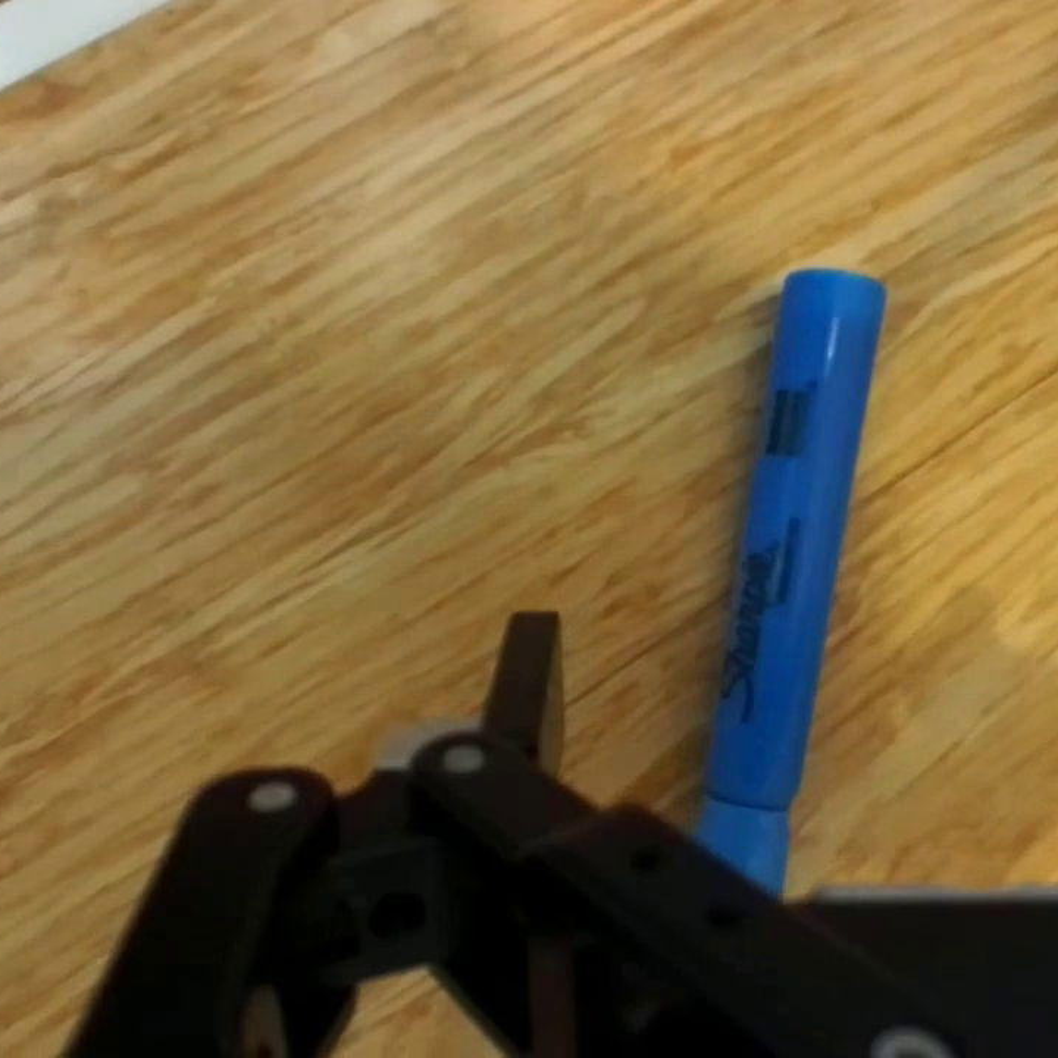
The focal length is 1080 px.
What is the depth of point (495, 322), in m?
0.188
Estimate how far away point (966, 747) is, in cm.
20.1
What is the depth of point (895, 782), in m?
0.199
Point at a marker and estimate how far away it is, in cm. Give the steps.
Pixel: (795, 557)
Edges: (737, 569), (834, 586)
Span in pixels = sqrt((834 - 737)^2 + (586 - 569)^2) = 98 px
Actual span: about 1.6 cm
Distance = focal length * actual span / span in pixels = 1080 * 1.6 / 98 = 17.6 cm
